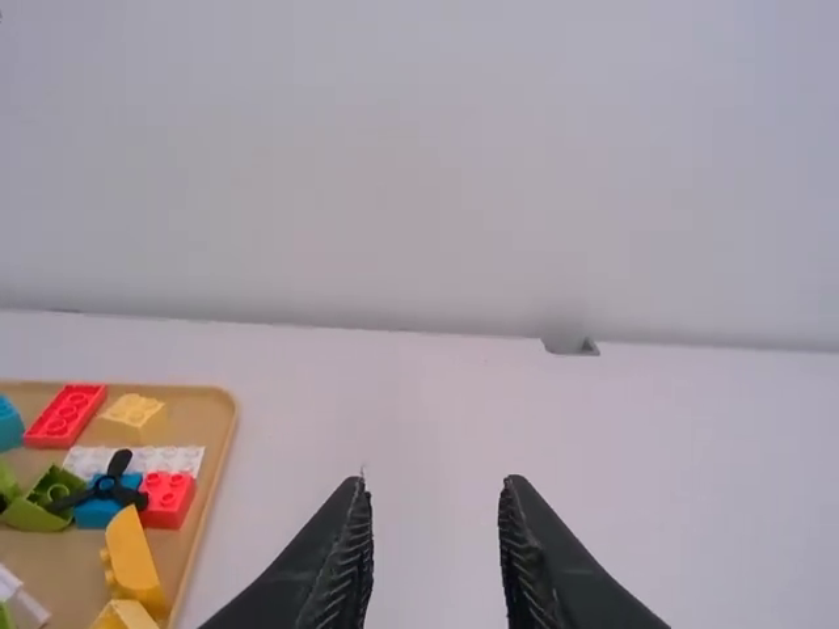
What lateral offset do the fingertips have to make up to be aligned with the small yellow brick in mm? Leave out the unit. Positive means right.
Answer:
-240
In the direction the gripper is pointing, how far off is the small yellow brick in mm? Leave out the unit.
Answer:
264
